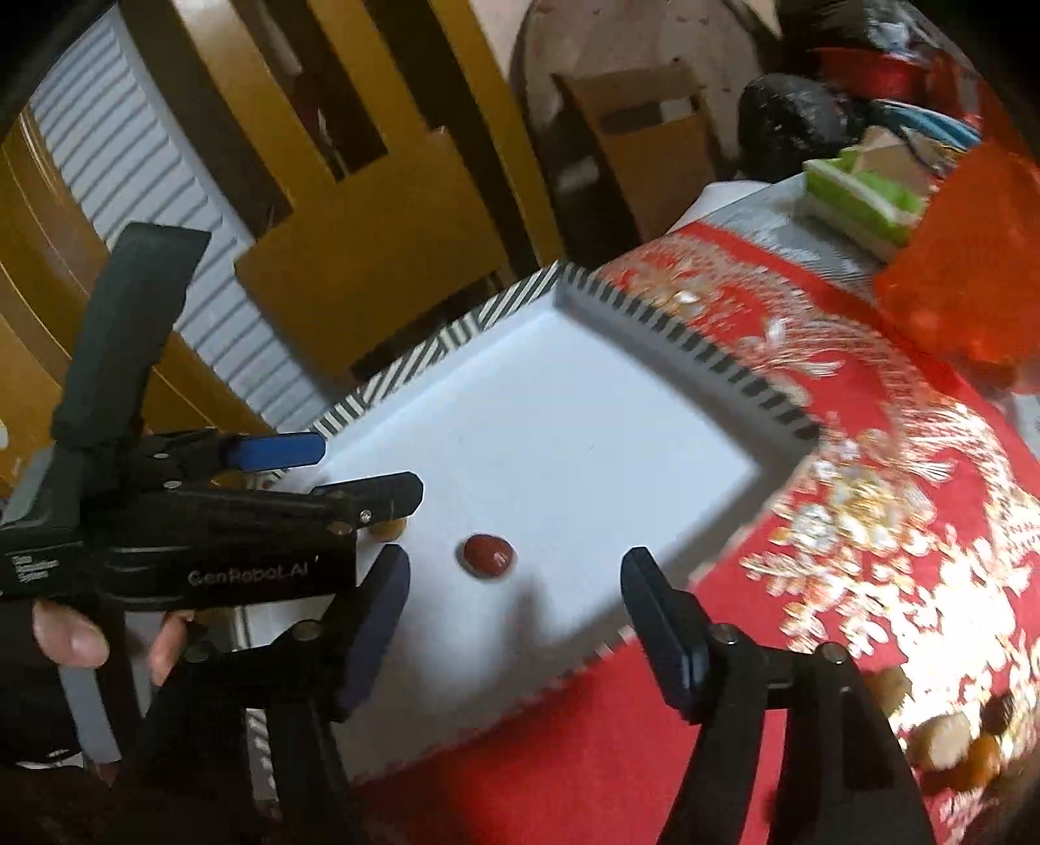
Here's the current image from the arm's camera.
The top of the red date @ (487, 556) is 1.6 centimetres above the tabletop.
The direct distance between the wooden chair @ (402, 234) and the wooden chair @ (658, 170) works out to 50.4 centimetres.
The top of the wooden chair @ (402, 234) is 10.1 centimetres above the tabletop.
